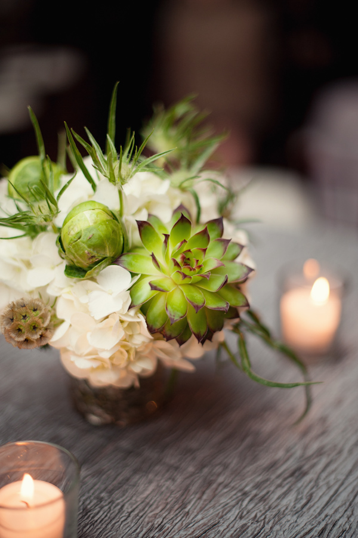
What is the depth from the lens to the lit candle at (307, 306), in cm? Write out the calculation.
Opposite edges: (314, 259), (307, 353)
True size across the view ≈ 15.1 cm
Size in the image = √((314 − 307)² + (353 − 259)²) = 94 px
Focal length ≈ 470 px
Depth = focal length × true size ÷ size in the image = 470 × 15.1 ÷ 94 = 75.5 cm
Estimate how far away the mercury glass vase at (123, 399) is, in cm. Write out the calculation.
Opposite edges: (71, 397), (175, 381)
True size across the view ≈ 13.4 cm
Size in the image = √((175 − 71)² + (397 − 381)²) = 105 px
Depth = focal length × true size ÷ size in the image = 470 × 13.4 ÷ 105 = 60.0 cm
